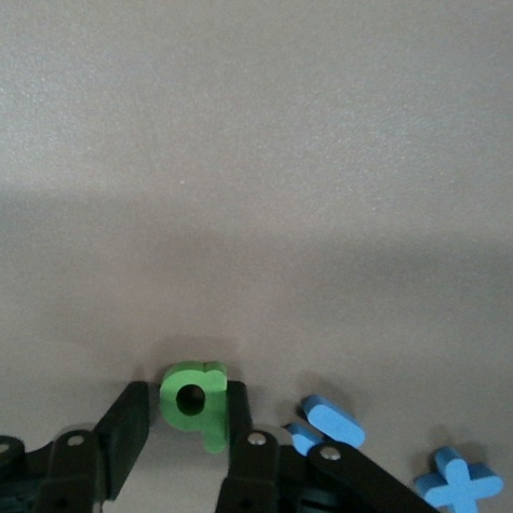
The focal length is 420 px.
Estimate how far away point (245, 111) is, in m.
0.139
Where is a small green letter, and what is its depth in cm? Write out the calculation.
Position in the image: (196, 386)
Endpoints: (161, 406), (226, 406)
Size in the image = 226 - 161 = 65 px
Actual size ≈ 2.3 cm
Distance = focal length * actual size / size in the image = 420 * 2.3 / 65 = 14.9 cm
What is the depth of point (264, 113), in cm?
13.9
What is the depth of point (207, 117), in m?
0.139
